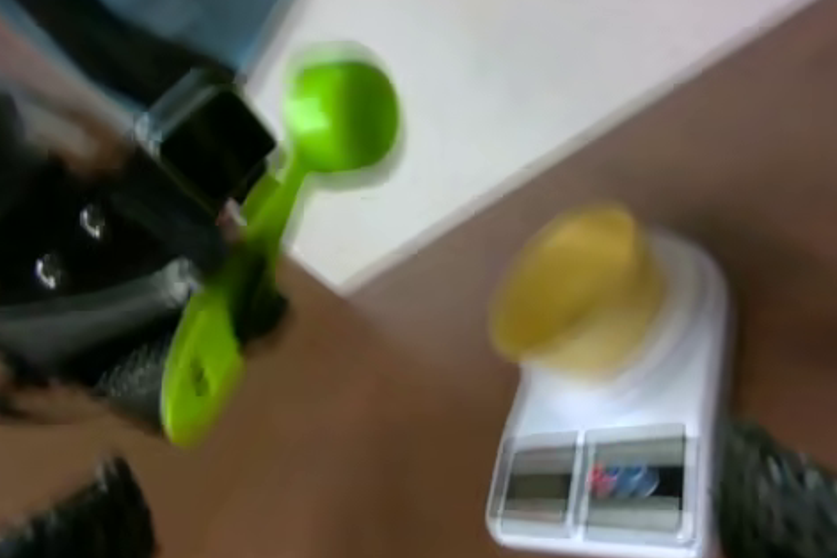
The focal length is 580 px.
Estimate the left/right move needed to align the gripper with the bowl located at (576, 288).
(A) 11.4 cm to the left
(B) 11.4 cm to the right
Answer:
(B)
What's the spacing between the jaw tips and the scale located at (613, 450)?
(A) 58.2 cm
(B) 124.5 cm
(C) 12.7 cm
(D) 27.2 cm
Answer:
(D)
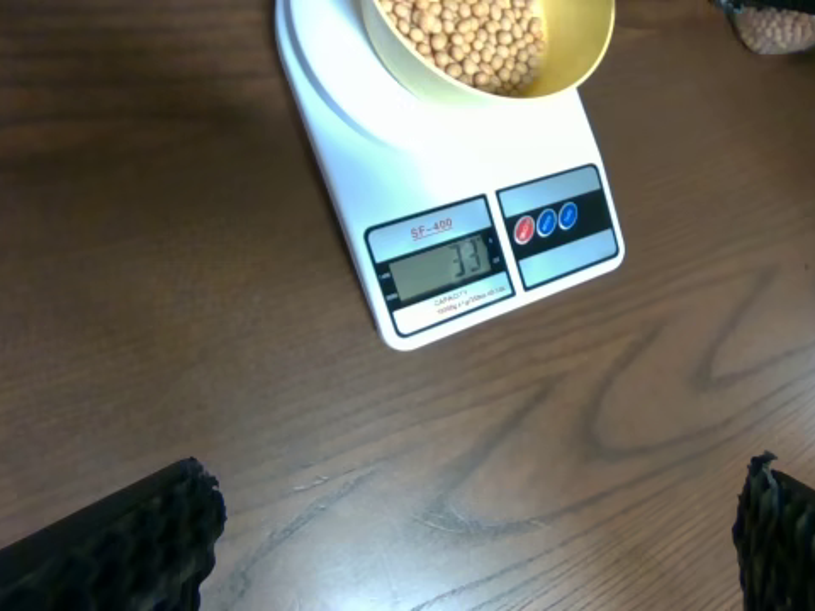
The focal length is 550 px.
Estimate the left/right move needed to align the gripper with the white digital kitchen scale located at (444, 255).
Answer:
2.0 cm to the left
